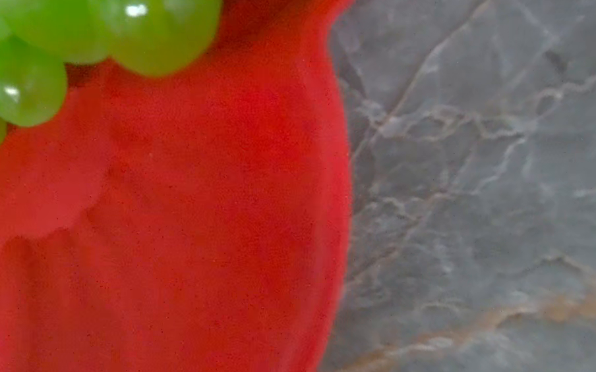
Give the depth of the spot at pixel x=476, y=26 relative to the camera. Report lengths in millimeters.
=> Around 110 mm.
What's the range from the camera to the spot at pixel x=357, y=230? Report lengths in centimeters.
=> Around 10.6 cm.
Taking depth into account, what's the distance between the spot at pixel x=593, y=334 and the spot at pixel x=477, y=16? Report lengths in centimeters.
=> Around 6.7 cm.
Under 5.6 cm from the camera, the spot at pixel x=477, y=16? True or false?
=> False.
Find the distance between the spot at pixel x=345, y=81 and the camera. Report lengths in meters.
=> Around 0.110 m.
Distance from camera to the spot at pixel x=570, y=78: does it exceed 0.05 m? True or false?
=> True.
